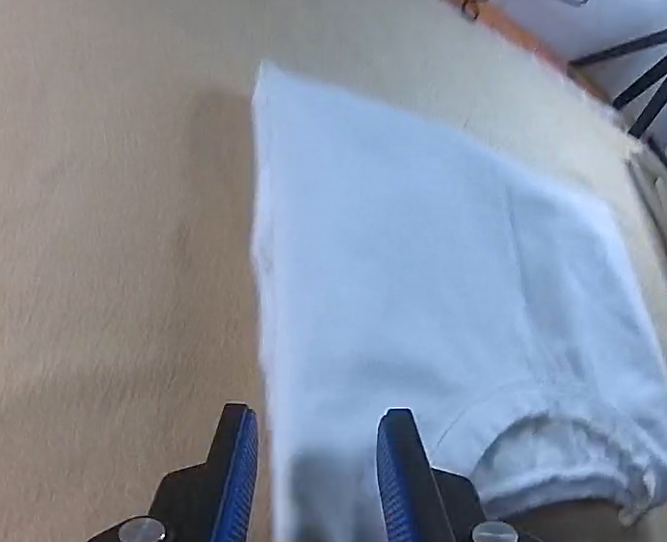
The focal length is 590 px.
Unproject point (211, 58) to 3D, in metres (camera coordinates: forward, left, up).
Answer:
(0.250, 0.054, 0.096)

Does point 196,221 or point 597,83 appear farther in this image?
point 597,83

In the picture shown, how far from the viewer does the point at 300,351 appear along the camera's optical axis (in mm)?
180

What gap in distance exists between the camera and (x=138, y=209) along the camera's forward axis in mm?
191

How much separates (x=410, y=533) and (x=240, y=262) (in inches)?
5.52

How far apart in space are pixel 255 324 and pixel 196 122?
87 mm

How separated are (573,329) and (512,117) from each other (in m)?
0.21

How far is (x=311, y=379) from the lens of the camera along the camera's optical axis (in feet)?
0.58

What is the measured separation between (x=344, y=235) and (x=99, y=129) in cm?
9.7

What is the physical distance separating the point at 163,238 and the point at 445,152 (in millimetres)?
144

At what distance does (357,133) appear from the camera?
24.9 cm

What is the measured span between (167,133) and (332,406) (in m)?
0.12

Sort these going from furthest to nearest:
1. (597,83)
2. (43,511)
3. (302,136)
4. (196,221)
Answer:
(597,83), (302,136), (196,221), (43,511)

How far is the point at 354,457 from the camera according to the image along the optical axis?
16.8 centimetres

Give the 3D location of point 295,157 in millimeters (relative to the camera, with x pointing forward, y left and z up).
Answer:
(225, 15, 44)

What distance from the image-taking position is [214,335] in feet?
0.61

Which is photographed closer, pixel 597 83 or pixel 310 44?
pixel 310 44

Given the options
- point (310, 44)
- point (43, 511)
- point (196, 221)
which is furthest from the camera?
point (310, 44)

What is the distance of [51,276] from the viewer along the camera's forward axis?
0.526 feet

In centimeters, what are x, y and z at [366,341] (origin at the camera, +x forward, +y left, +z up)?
(19.4, -1.1, -2.3)

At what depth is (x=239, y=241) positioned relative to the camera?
21.0 cm

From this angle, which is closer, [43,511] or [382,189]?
[43,511]

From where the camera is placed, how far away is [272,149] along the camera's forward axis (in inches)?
8.86
